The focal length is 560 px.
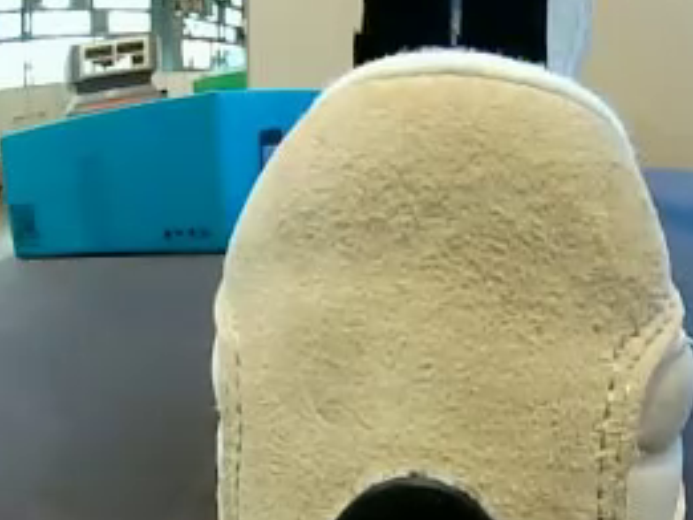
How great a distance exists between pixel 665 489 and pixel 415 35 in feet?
0.379

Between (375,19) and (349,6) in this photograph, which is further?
(349,6)

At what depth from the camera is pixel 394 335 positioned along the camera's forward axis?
7.6 centimetres

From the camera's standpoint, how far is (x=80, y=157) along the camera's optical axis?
0.505 m

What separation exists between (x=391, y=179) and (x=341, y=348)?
2.5 cm

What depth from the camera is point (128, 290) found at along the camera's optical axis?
1.358 ft

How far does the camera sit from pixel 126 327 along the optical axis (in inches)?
13.47

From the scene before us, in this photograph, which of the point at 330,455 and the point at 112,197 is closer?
the point at 330,455

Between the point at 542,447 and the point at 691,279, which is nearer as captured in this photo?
the point at 542,447

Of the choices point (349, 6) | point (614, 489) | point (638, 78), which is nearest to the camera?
point (614, 489)

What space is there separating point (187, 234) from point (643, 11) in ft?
6.749

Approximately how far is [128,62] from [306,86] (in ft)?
5.154

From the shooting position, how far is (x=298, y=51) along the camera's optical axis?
8.692 ft

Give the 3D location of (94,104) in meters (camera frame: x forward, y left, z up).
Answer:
(3.304, 1.664, 1.023)

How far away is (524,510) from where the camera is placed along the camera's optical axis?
0.220 ft

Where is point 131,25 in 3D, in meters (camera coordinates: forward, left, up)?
(5.744, 2.553, 2.702)

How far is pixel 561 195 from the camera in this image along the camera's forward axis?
0.073 m

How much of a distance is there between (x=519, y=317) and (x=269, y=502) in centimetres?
4.6

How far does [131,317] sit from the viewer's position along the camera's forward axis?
360 millimetres

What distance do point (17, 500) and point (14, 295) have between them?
31.6cm

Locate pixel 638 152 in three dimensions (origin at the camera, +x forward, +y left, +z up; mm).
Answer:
(1982, -1131, 455)

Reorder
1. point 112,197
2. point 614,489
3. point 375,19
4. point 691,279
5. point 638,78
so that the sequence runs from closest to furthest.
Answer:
1. point 614,489
2. point 375,19
3. point 691,279
4. point 112,197
5. point 638,78

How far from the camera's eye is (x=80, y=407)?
0.809ft
